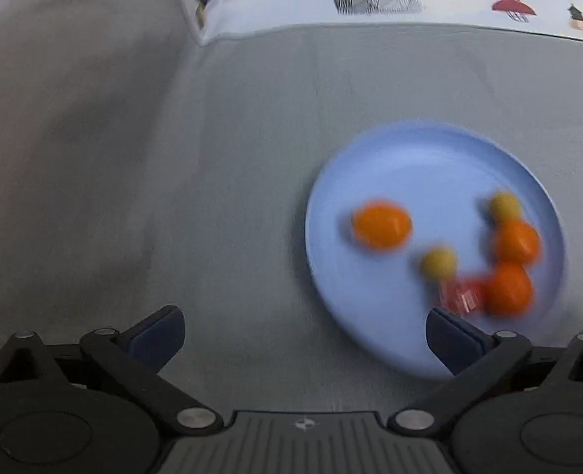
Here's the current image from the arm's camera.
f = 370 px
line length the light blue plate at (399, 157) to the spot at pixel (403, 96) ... 4 inches
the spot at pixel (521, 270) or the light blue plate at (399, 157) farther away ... The light blue plate at (399, 157)
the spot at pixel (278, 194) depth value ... 12 inches
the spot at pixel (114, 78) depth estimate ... 10 inches
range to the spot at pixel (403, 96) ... 13 inches
